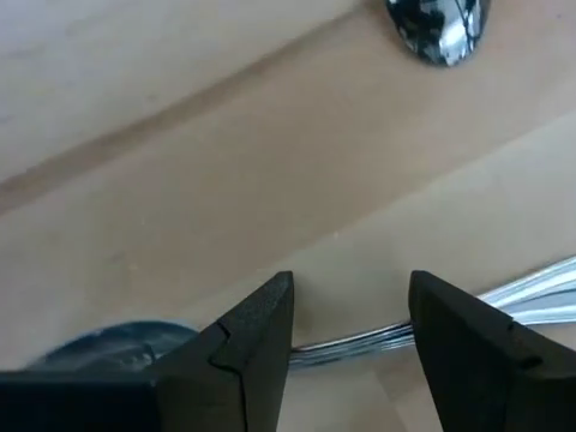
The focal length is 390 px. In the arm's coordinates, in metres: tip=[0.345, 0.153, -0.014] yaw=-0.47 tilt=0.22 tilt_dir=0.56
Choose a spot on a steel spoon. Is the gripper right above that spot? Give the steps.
Steel spoon: at (556, 289)
Going straight down, the gripper lands at: (353, 286)
Error right in the picture ≈ 0.058 m
Error up in the picture ≈ -0.002 m
Picture right, in the arm's axes = (cos(yaw), sin(yaw)) = (cos(-0.47), sin(-0.47)) = (0.892, -0.453)
Picture up, in the arm's axes = (-sin(yaw), cos(yaw)) = (0.453, 0.892)
Move = error right · picture right + error up · picture up = 0.058 · (0.892, -0.453) + (-0.002) · (0.453, 0.892) = (0.051, -0.028) m
Goal = tip + move = (0.345, 0.153) + (0.051, -0.028) = (0.396, 0.125) m
Distance to move = √(0.051² + (-0.028)²) = 0.058 m
Lined up (within 0.02 m)? 0.058 ≥ 0.02, so no
